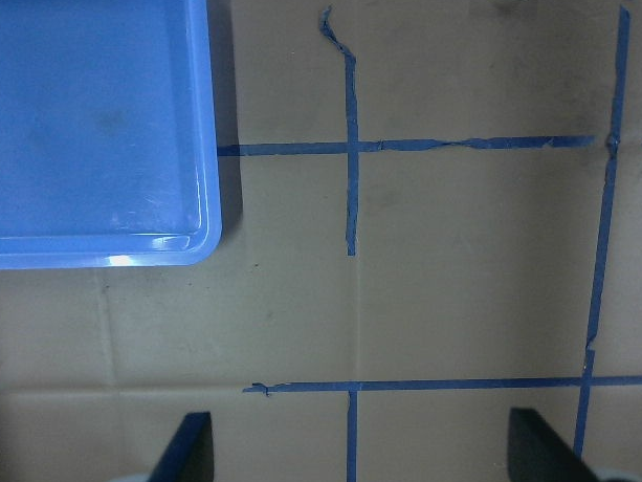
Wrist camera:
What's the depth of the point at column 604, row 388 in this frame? 0.492 m
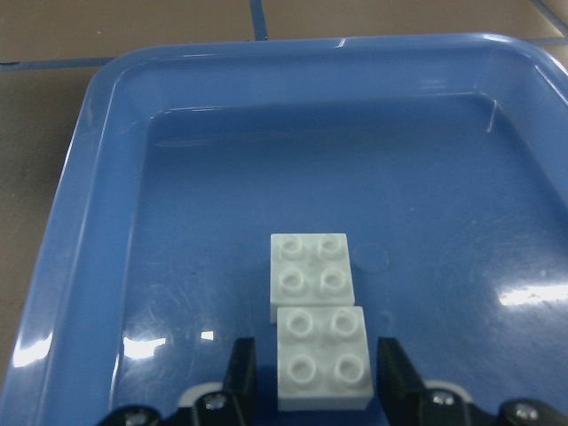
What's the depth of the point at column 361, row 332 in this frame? 0.144 m
